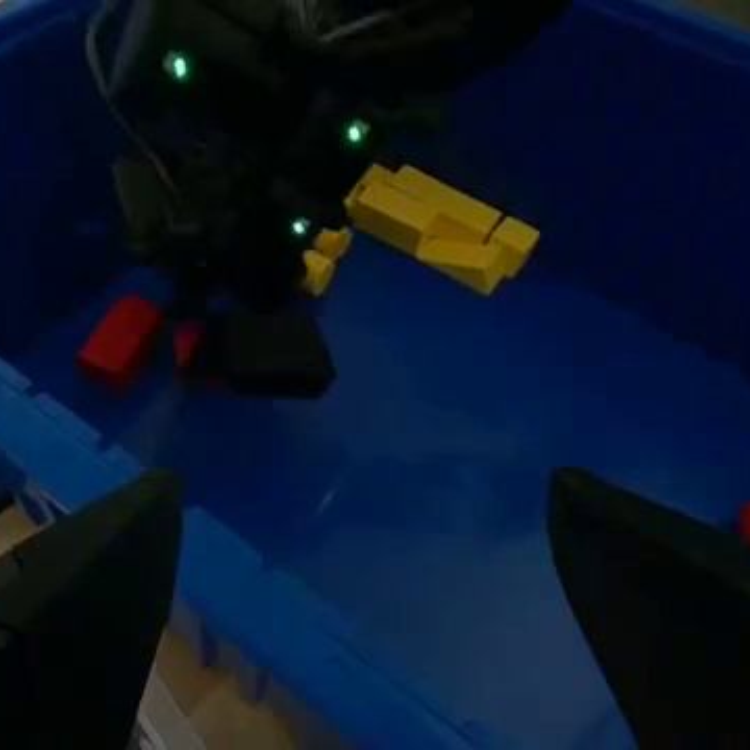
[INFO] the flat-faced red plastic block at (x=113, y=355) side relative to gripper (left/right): Left
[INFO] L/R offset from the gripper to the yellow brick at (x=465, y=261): Right by 10.7 cm
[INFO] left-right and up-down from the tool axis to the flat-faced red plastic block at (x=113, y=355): Left by 13.7 cm; down by 7.6 cm
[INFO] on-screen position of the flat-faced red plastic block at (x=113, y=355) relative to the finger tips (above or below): Above
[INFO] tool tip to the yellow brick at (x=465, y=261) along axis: 42.0 cm
